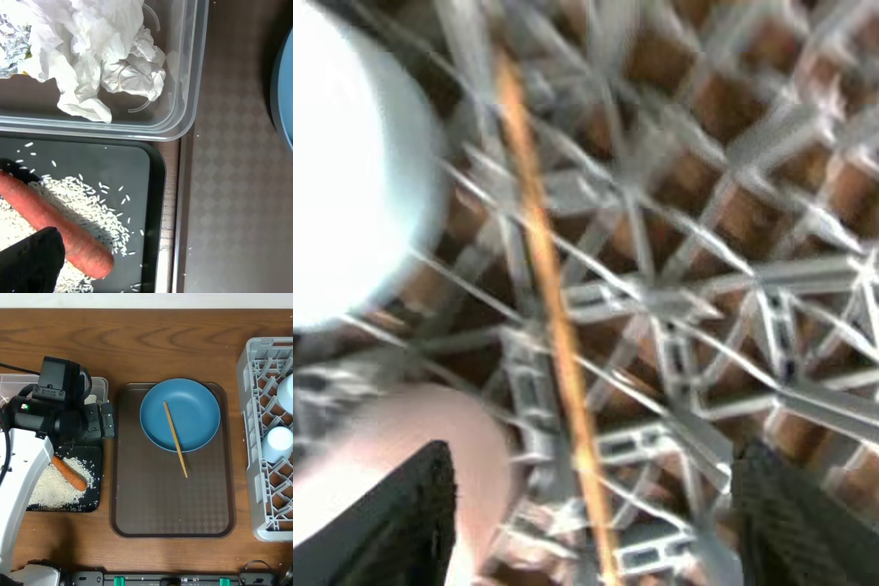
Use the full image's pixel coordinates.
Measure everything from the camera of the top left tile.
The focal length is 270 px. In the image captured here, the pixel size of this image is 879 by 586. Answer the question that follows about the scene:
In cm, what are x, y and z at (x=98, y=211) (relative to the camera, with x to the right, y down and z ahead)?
(-4.3, 6.1, 25.8)

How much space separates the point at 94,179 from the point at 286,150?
0.649ft

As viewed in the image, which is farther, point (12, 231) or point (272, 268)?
point (272, 268)

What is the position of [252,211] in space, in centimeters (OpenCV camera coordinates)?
(11.4, 6.9, 26.9)

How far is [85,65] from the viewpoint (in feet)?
0.624

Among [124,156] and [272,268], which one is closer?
[124,156]

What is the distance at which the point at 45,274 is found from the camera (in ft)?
0.305

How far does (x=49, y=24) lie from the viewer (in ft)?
0.609

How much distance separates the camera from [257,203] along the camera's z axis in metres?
0.268

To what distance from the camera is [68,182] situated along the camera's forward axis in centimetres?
25.3

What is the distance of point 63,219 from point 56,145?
0.212ft

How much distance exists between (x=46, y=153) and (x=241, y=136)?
18.4cm

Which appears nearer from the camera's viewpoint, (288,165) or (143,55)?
(143,55)

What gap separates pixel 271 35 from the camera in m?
0.248

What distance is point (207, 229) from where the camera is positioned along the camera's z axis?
26.8 cm

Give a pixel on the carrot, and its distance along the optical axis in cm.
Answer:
[45,215], 23.6 cm

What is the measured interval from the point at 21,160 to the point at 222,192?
0.623 feet

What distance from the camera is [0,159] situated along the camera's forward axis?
248mm
